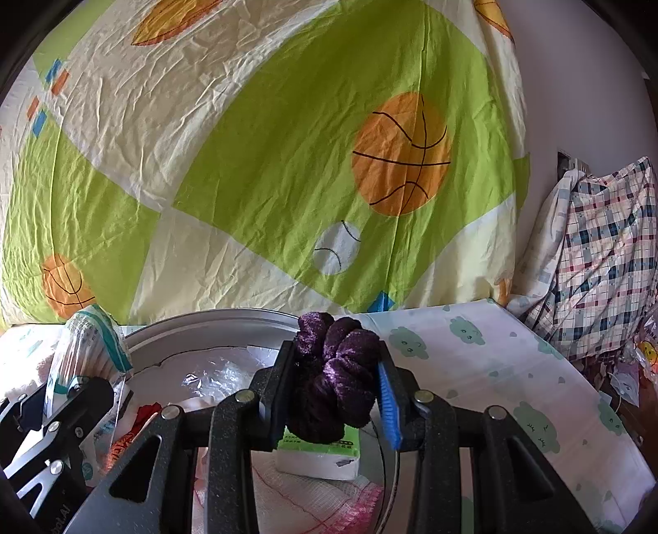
pixel (205, 299) depth (from camera)	32.8 cm.
distance from pixel (168, 415) to the tissue pack at (325, 454)	9.5 cm.
depth at the purple scrunchie at (335, 378)	9.4 cm.
range to the tissue pack at (325, 454)	12.1 cm.
